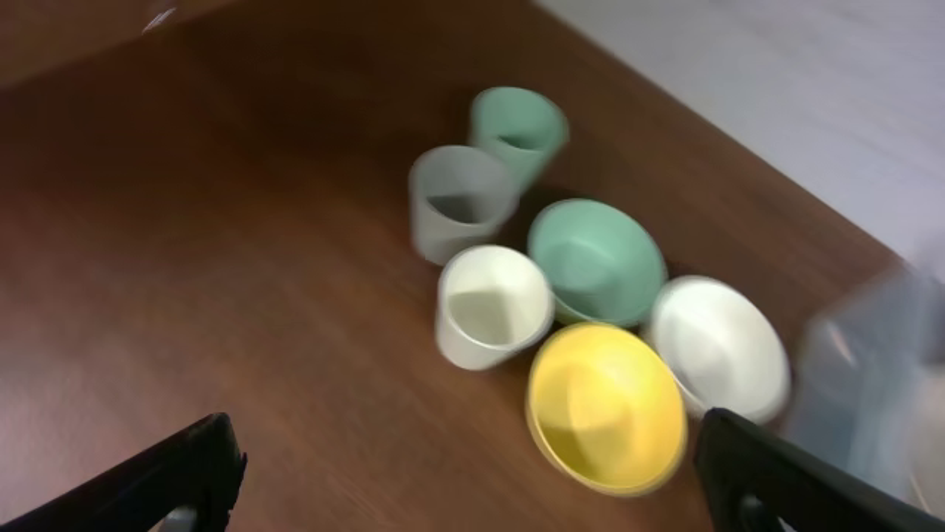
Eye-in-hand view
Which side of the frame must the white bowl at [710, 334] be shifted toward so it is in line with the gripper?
Left
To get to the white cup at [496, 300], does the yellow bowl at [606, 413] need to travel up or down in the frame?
Up
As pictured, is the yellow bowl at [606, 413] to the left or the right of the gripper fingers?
Right
